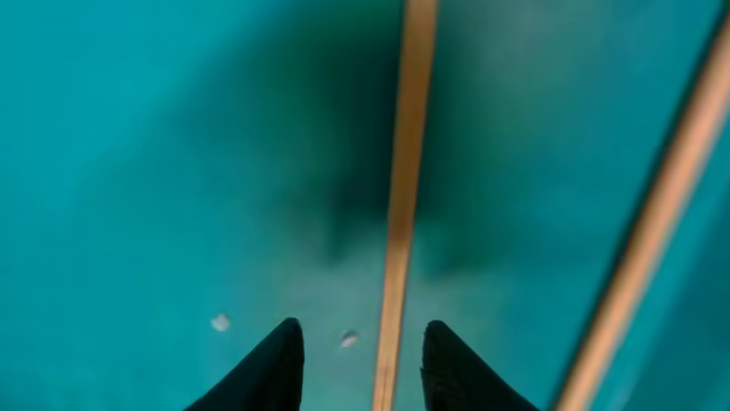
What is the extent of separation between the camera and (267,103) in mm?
99

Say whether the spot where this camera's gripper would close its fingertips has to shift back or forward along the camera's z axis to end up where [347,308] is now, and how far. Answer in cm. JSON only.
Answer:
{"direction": "forward", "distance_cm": 2.1}

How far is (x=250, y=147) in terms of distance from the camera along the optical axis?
4.08 inches

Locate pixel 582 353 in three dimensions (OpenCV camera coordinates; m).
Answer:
(0.066, 0.045, 0.110)

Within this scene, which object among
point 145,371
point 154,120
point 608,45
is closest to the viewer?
point 608,45

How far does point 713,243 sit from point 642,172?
27mm

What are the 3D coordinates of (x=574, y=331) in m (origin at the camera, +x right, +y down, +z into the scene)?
(0.063, 0.038, 0.108)

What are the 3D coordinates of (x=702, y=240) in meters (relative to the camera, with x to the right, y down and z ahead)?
(0.088, 0.009, 0.095)

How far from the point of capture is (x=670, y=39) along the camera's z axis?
8.2cm

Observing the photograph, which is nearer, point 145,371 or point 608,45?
point 608,45

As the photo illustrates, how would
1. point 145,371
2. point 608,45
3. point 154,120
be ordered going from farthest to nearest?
1. point 145,371
2. point 154,120
3. point 608,45

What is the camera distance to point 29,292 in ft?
0.44

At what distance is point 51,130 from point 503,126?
5.13 inches

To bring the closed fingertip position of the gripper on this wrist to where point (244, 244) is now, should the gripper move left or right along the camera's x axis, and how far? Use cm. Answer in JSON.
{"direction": "left", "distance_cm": 3.6}

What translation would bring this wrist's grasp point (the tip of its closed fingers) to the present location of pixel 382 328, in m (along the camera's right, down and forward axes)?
(0.007, 0.004, 0.021)

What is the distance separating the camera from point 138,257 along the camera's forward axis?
0.397ft

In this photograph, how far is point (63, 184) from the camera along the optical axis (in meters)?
0.12

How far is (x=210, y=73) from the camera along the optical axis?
0.323 ft

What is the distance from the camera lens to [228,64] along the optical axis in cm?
9.7

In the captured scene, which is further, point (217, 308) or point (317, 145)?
point (217, 308)

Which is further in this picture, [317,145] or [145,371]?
[145,371]

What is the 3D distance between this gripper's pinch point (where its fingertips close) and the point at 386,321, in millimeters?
21

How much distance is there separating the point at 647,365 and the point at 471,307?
0.179ft

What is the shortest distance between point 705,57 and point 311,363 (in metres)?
0.13

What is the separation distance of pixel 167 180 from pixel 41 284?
0.229 ft

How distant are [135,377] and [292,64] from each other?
13.0 cm

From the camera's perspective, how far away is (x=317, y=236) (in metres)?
0.11
